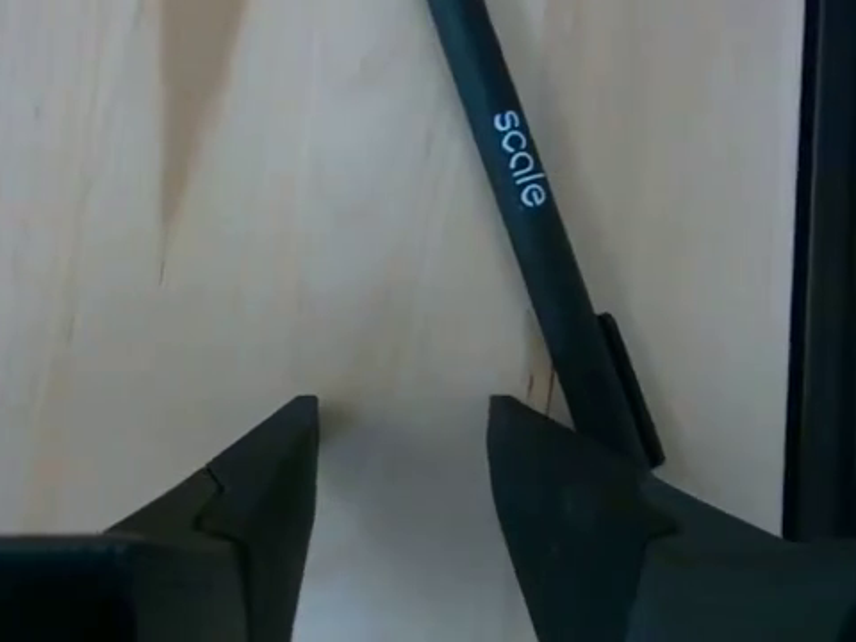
Prompt: Fingertip proximity: the dark frame rail @ (855, 268) or the black pen @ (534, 222)?
(1) the black pen
(2) the dark frame rail
Response: (1) the black pen

